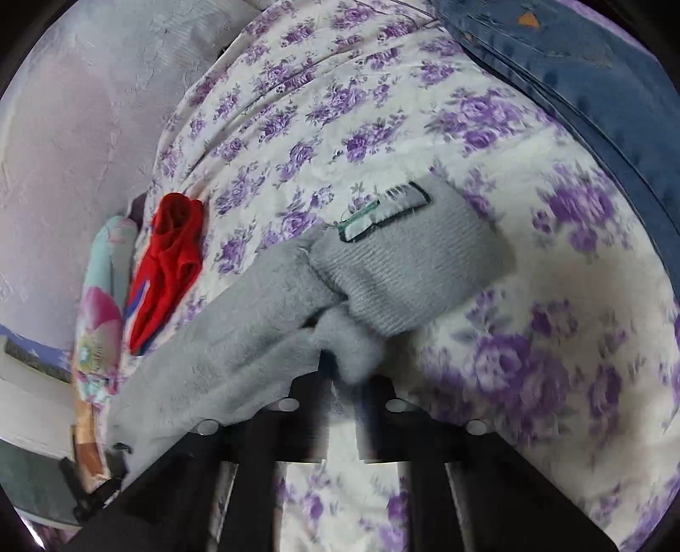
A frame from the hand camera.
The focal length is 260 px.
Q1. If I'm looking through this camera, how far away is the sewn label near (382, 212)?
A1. It's about 10.7 cm away.

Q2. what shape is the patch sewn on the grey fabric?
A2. a narrow rectangle

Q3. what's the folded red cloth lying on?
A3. it's lying on a white sheet with purple flowers.

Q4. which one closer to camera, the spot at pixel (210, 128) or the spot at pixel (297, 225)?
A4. Looks like the spot at pixel (297, 225).

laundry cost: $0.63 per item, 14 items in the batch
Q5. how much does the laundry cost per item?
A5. it costs $0.63 per item.

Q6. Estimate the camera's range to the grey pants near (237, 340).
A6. Around 11.7 cm.

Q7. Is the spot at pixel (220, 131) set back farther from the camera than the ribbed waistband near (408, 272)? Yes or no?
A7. yes

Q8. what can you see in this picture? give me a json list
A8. ["grey garment", "blue jeans", "red cloth", "floral sheet", "black gripper", "aqua and pink cloth"]

